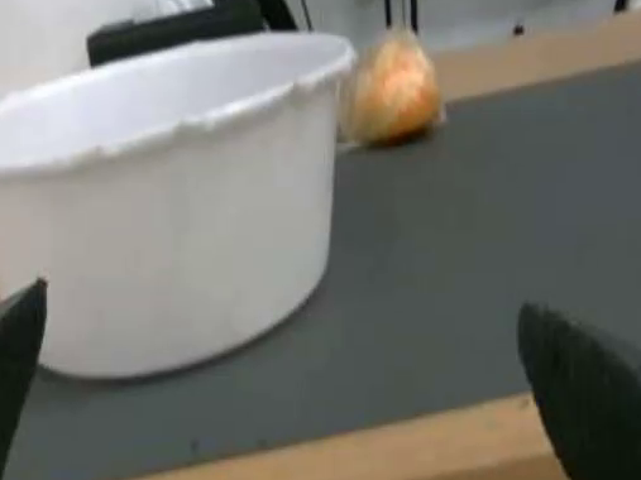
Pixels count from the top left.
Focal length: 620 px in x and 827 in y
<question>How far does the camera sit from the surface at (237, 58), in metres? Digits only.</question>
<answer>0.425</answer>
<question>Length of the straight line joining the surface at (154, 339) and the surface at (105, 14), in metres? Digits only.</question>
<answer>0.605</answer>
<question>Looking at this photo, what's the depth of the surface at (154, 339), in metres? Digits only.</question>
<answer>0.275</answer>
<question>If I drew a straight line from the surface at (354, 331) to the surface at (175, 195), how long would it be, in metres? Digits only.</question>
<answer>0.104</answer>
